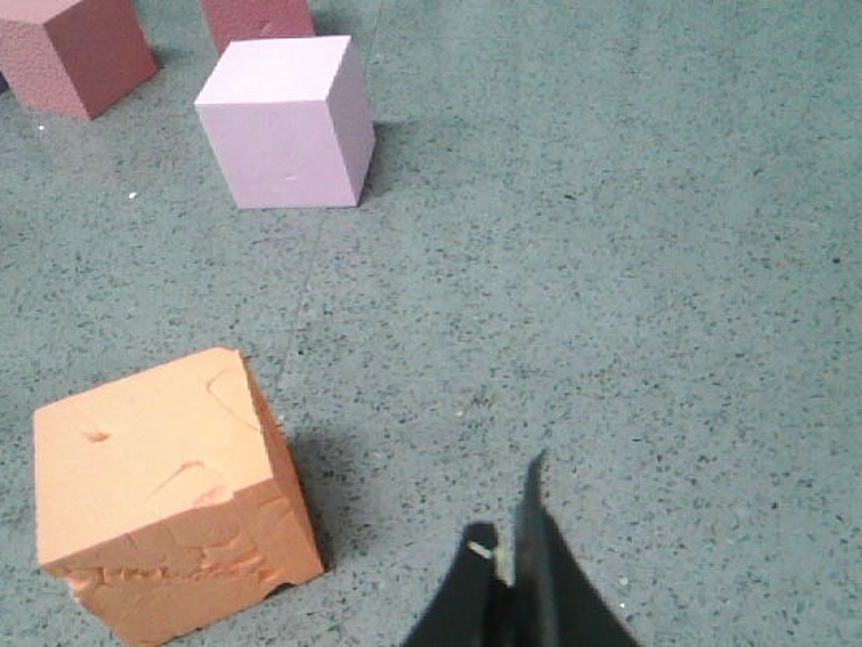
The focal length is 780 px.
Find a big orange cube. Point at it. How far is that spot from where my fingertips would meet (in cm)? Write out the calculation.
Where the fingertips would meet: at (517, 580), depth ≈ 11.7 cm
Big orange cube: at (174, 523), depth ≈ 21.8 cm
Ahead = object depth - fingertip depth = 21.8 - 11.7 = 10.1 cm
Right of the fingertips ≈ -9.2 cm
Down from the fingertips ≈ 1.2 cm
Distance = √(ahead² + right² + down²) = √(10.1² + (-9.2)² + 1.2²) = 13.7 cm
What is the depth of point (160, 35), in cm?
55.1
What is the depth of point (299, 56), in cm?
38.5
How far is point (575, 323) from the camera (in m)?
0.334
